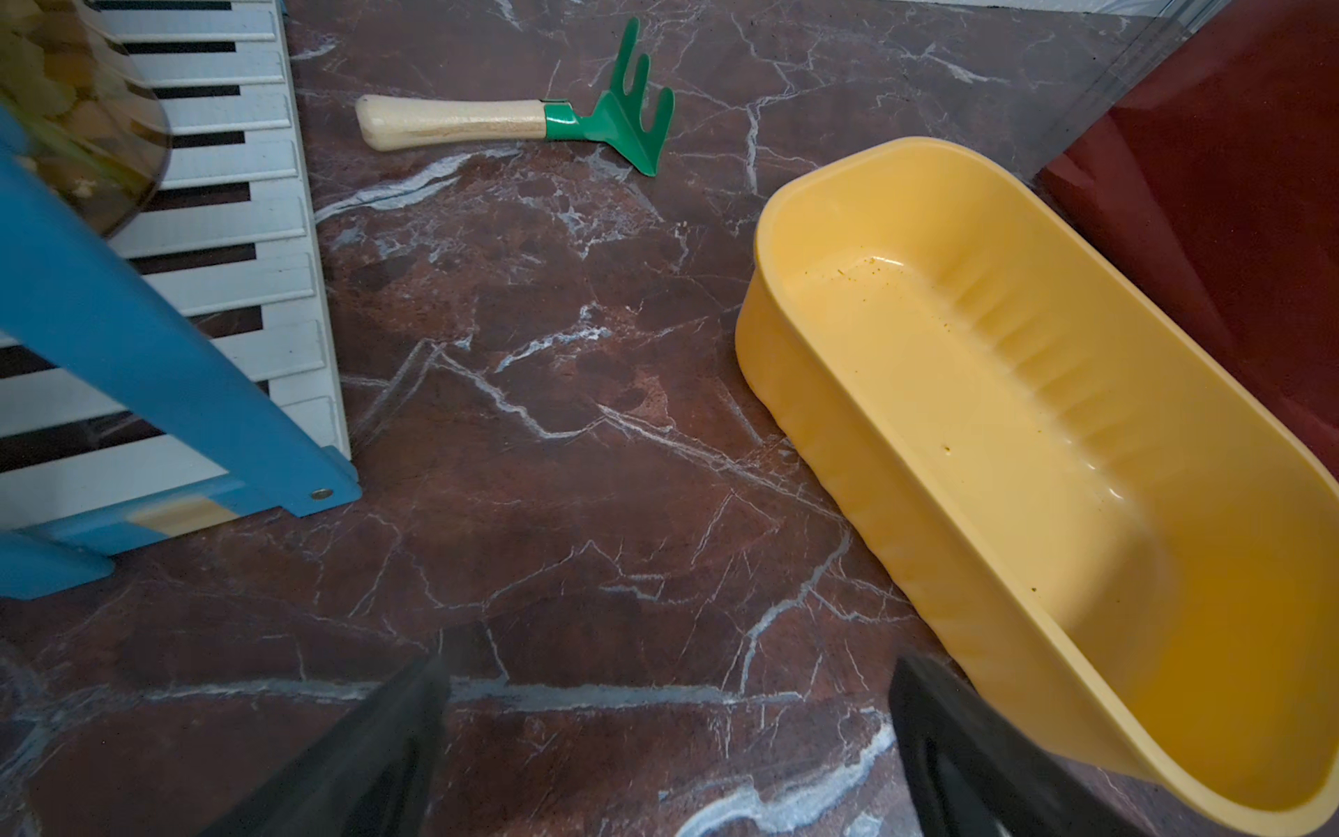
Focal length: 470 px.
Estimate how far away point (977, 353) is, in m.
0.258
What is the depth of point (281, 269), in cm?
18.5
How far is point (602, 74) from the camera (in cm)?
30.6
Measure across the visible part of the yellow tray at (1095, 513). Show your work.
Real size ≈ 16.0 cm
Edges: (936, 630), (1198, 348)
Size in pixels = √((1198 − 936)² + (630 − 348)²) = 385 px
